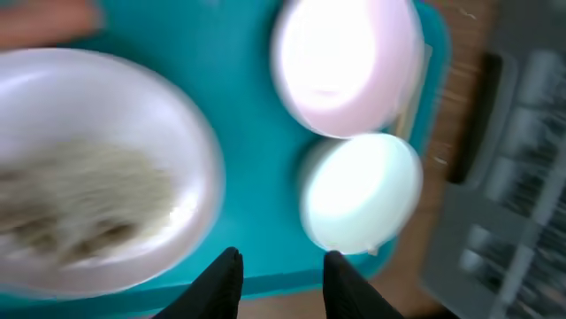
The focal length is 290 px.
Horizontal and vertical move so the jaws point at the white bowl at pixel <77, 93>?
Shift 5.5 inches to the left and 1.1 inches up.

Tell me the along-axis distance from the gripper's tips to the white bowl at pixel <77, 93>.
The white bowl at pixel <77, 93>: 4.8 inches.

